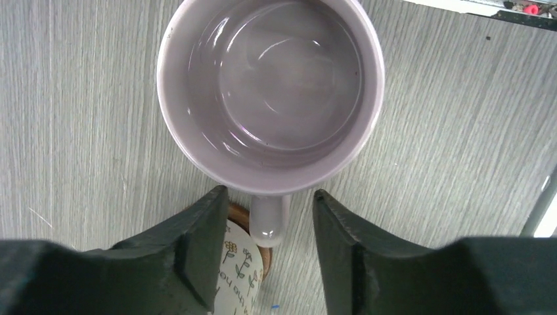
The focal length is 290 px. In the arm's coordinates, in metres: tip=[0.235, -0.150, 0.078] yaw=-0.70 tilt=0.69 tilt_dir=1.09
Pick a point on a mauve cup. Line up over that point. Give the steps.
Mauve cup: pixel (271, 67)
Where the gripper would land: (269, 195)
Error right in the image ≈ -0.003 m
Error up in the image ≈ 0.067 m
Image right, in the arm's axes = (cos(yaw), sin(yaw)) = (cos(-0.70), sin(-0.70)) = (0.765, -0.644)
Image up, in the arm's axes = (-sin(yaw), cos(yaw)) = (0.644, 0.765)
Move = error right · image right + error up · image up = -0.003 · (0.765, -0.644) + 0.067 · (0.644, 0.765) = (0.041, 0.053) m
Goal = tip + move = (0.235, -0.150) + (0.041, 0.053) = (0.276, -0.097) m
Length of the move = √(0.041² + 0.053²) = 0.067 m
Lined up to begin with (within 0.02 m)? 0.067 ≥ 0.02, so no
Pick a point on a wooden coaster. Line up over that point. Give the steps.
Wooden coaster: pixel (238, 214)
Where the gripper would land: (269, 195)
Error right in the image ≈ -0.037 m
Error up in the image ≈ -0.039 m
Image right, in the arm's axes = (cos(yaw), sin(yaw)) = (cos(-0.70), sin(-0.70)) = (0.765, -0.644)
Image up, in the arm's axes = (-sin(yaw), cos(yaw)) = (0.644, 0.765)
Move = error right · image right + error up · image up = -0.037 · (0.765, -0.644) + (-0.039) · (0.644, 0.765) = (-0.053, -0.006) m
Goal = tip + move = (0.235, -0.150) + (-0.053, -0.006) = (0.182, -0.156) m
Length of the move = √((-0.053)² + (-0.006)²) = 0.053 m
Lined up to begin with (within 0.02 m)? 0.053 ≥ 0.02, so no
